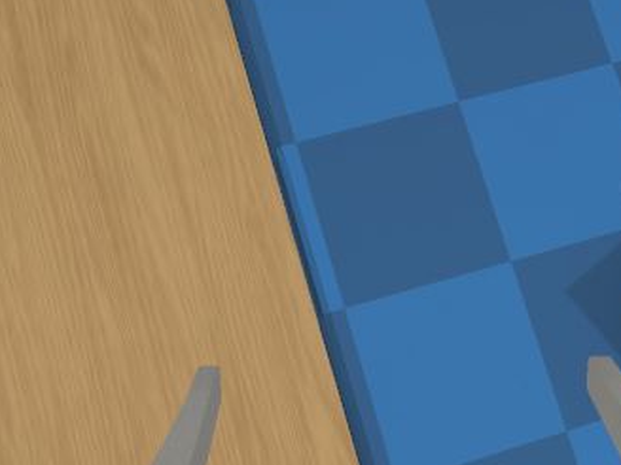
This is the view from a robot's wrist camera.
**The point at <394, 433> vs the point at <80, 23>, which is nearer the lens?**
The point at <394, 433> is the nearer one.

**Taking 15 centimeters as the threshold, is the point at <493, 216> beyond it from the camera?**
Yes

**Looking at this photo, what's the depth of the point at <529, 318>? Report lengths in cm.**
The camera is 27.5 centimeters from the point at <529, 318>.

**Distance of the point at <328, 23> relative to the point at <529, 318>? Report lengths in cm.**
Close to 11.3 centimeters.

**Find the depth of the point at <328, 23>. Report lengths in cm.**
29.2 centimeters from the camera.

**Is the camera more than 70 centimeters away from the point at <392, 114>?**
No

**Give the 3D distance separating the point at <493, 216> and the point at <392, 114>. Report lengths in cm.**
It comes to 4.5 centimeters.

